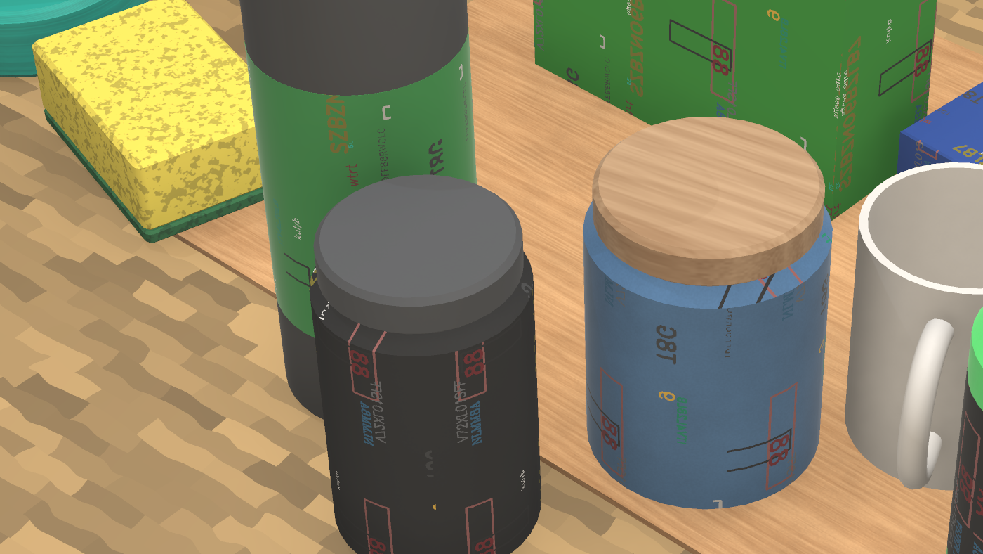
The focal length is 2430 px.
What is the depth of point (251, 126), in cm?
97.5
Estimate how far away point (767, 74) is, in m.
0.959
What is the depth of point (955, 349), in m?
0.814
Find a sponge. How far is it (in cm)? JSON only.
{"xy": [155, 114], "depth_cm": 98.1}
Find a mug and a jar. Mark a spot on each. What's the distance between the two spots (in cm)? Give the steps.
Mug: at (915, 320), depth: about 81.3 cm
Jar: at (427, 368), depth: about 76.8 cm
Gap in the image plane: about 16.3 cm
Depth gap = 81.3 - 76.8 = 4.5 cm
Straight-line distance = sqrt(gap in the image plane^2 + depth gap^2) = sqrt(16.3^2 + 4.5^2) = 16.9 cm
